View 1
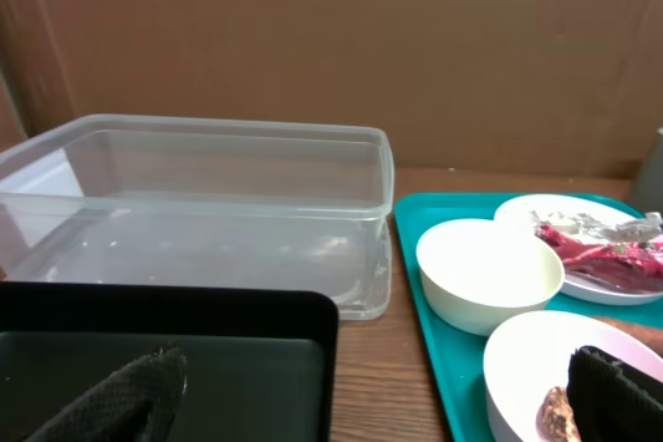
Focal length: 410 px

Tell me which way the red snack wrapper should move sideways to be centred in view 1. left
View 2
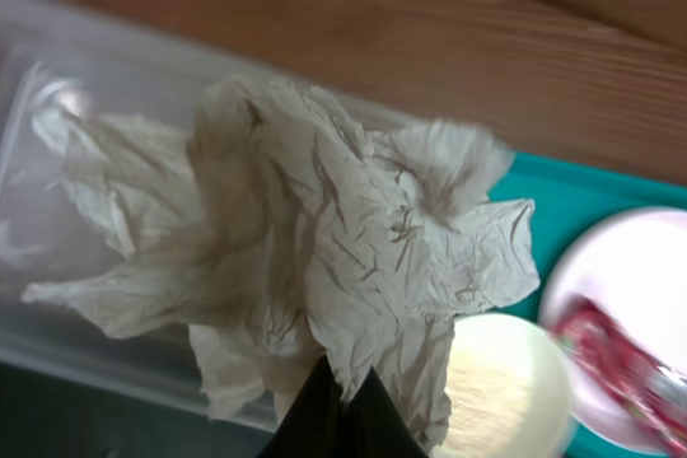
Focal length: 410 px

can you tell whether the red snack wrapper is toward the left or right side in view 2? right
